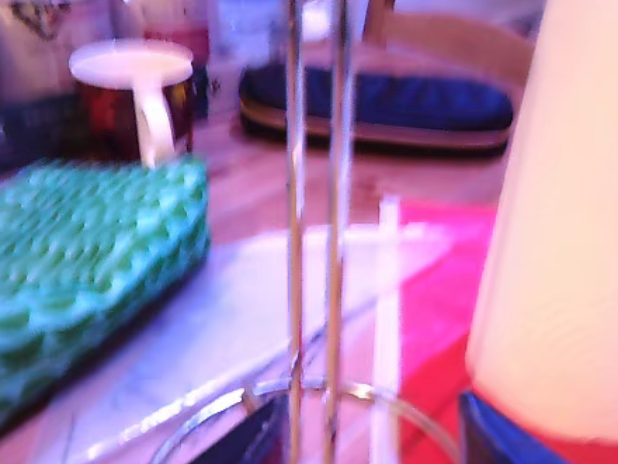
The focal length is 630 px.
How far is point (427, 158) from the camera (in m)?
0.54
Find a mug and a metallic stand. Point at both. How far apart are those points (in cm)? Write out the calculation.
Mug: at (134, 83), depth ≈ 42.4 cm
Metallic stand: at (249, 397), depth ≈ 29.5 cm
Offset across the image ≈ 20.8 cm
Depth offset = 42.4 - 29.5 = 12.9 cm
Total distance = √(offset across the image² + depth offset²) = √(20.8² + 12.9²) = 24.5 cm
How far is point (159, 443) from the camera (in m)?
0.27
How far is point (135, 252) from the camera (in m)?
0.31
